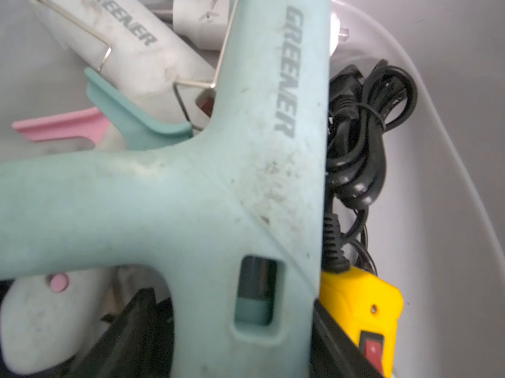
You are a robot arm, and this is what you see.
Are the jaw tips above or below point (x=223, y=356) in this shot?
above

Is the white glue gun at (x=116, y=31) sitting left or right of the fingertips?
left

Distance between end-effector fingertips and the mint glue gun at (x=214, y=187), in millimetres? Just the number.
52

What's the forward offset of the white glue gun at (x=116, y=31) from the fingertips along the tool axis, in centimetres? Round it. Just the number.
7

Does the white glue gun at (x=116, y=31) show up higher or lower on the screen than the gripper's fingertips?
higher

